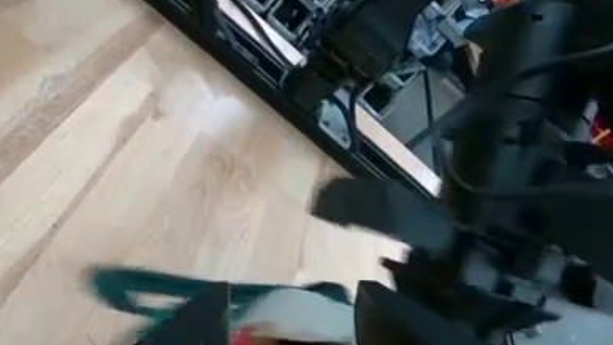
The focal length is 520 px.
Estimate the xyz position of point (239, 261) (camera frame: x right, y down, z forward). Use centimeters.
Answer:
(-5.6, 7.4, 41.7)

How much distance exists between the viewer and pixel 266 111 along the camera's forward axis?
59.8cm

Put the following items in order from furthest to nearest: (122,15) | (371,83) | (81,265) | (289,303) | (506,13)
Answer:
(371,83)
(122,15)
(81,265)
(506,13)
(289,303)

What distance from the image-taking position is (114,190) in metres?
0.368

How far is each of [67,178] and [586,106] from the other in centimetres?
30.9

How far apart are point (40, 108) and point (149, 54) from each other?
0.161 metres

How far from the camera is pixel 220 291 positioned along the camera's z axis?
9.8 centimetres

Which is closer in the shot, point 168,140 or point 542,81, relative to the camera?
point 542,81

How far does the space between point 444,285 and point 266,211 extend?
274 mm

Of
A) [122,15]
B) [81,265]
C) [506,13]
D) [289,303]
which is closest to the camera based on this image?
[289,303]

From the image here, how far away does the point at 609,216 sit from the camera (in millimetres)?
211

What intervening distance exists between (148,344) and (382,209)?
128 mm

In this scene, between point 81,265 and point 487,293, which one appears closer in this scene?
point 487,293

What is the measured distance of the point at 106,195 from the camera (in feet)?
1.181

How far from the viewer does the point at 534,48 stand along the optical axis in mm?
253

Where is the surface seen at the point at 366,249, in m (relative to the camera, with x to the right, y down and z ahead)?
(0.064, 0.085, 0.572)

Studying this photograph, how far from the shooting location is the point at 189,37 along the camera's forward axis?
1.888ft

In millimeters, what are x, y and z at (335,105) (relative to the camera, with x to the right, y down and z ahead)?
(32, -82, 650)

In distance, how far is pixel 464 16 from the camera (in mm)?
2003

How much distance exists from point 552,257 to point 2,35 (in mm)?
400

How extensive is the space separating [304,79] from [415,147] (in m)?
2.206

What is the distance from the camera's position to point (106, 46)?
46.2 cm

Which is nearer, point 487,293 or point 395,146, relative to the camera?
point 487,293
